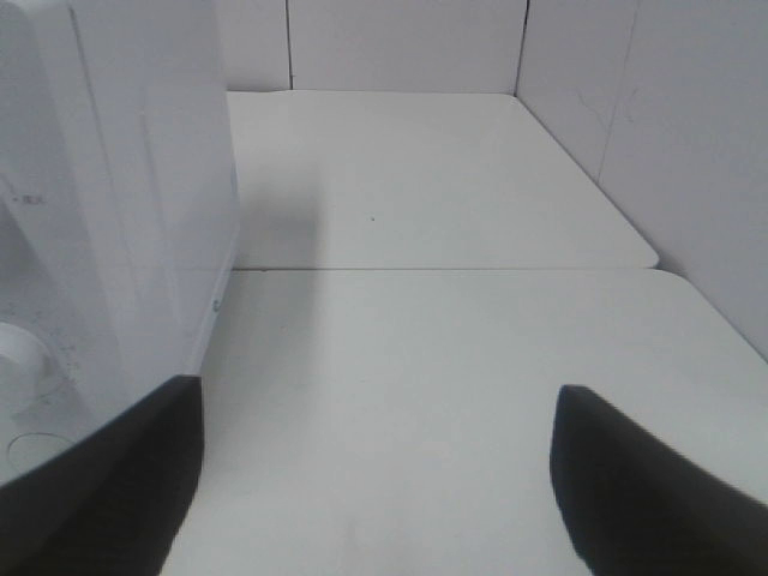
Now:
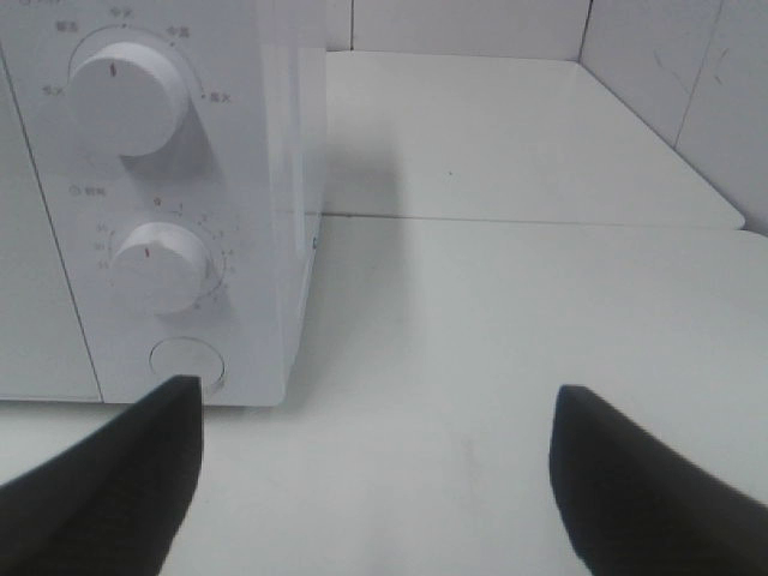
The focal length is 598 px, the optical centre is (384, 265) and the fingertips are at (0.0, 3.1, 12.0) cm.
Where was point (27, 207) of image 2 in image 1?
out of view
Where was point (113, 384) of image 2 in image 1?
out of view
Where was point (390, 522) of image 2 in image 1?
out of view
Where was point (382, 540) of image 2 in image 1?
out of view
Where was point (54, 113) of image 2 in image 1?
out of view
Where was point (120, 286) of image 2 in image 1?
out of view
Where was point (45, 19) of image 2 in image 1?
out of view
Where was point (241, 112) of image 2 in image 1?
[58, 212]
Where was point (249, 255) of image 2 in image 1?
[91, 348]
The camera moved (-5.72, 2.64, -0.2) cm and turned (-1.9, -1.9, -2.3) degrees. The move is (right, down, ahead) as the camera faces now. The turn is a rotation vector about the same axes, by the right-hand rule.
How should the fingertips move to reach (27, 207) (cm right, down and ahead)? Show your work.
Match in image 1: out of view, so can't triangulate
Depth ≈ 25.1 cm
Right of the camera ≈ -14.8 cm
Down from the camera ≈ -2.4 cm
Offset = (right, down, depth) - fingertips = (-14.8, -2.4, 25.1) - (0.0, 3.1, 12.0) = (-14.8, -5.5, 13.1) cm
Between the fingers? no
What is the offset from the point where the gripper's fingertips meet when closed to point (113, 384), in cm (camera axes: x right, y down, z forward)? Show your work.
Match in image 1: out of view, so can't triangulate
Depth ≈ 30.5 cm
Right of the camera = (x - centre x) * depth / focal length = (113 - 384) * 30.5 / 598 = -13.8 cm
Down from the camera = (y - centre y) * depth / focal length = (384 - 265) * 30.5 / 598 = 6.1 cm
Offset = (right, down, depth) - fingertips = (-13.8, 6.1, 30.5) - (0.0, 3.1, 12.0) = (-13.8, 3.0, 18.5) cm
Between the fingers? no
